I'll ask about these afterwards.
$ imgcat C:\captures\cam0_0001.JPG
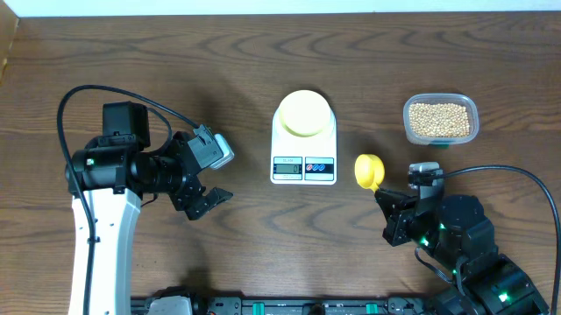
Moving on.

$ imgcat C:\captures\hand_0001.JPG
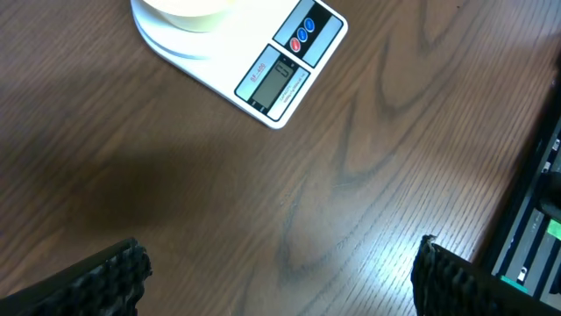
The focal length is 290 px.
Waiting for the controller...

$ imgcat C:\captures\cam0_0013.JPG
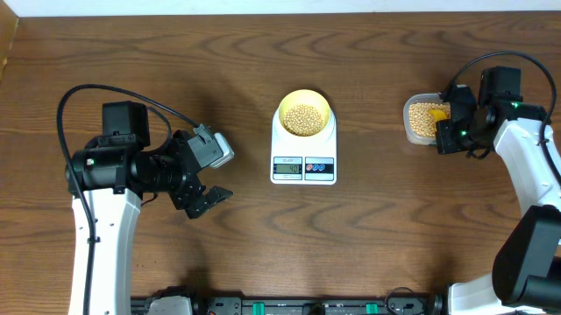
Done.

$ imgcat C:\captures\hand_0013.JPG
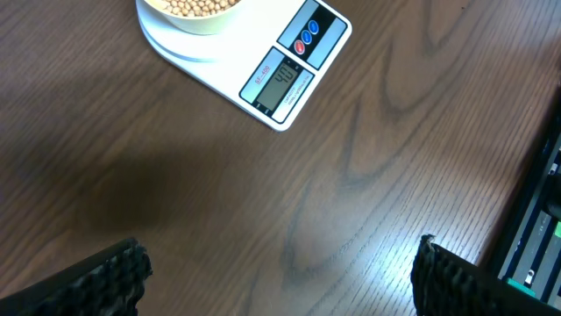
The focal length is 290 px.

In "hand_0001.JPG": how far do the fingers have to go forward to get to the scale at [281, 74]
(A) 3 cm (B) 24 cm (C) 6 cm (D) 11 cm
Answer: B
